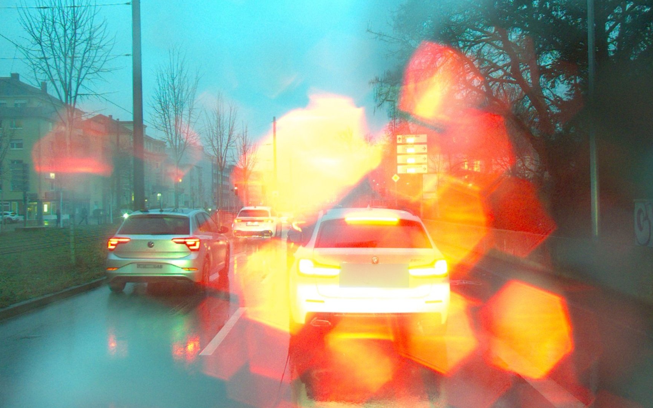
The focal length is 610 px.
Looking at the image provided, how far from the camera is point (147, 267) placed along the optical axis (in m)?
10.2

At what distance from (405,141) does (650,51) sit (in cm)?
2505

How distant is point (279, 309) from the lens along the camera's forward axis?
622 centimetres

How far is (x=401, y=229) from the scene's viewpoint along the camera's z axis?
6.37 meters

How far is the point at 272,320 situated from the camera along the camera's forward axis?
628 centimetres

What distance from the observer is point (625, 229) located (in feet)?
43.8

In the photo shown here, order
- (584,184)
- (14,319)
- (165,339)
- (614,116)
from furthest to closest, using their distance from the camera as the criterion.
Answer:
(584,184) > (614,116) > (165,339) > (14,319)

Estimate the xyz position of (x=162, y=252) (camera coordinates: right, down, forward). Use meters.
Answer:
(-2.74, 0.76, 10.32)

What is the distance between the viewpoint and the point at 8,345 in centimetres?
674

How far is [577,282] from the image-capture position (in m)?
11.5

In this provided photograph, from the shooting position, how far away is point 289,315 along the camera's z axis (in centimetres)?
633

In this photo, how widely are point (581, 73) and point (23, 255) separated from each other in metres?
16.3

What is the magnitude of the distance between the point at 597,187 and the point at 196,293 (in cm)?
800

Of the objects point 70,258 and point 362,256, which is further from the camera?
point 70,258

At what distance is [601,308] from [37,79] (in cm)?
1191

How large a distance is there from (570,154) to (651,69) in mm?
4333

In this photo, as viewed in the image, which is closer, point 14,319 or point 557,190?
point 14,319

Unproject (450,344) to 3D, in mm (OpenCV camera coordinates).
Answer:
(1250, 1350, 6162)

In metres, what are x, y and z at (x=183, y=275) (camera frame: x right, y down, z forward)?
(-2.39, 1.14, 10.32)

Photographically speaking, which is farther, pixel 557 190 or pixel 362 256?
pixel 557 190

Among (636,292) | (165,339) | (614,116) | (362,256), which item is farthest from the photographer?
(614,116)

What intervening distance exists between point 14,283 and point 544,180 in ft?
50.7

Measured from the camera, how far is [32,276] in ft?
41.2
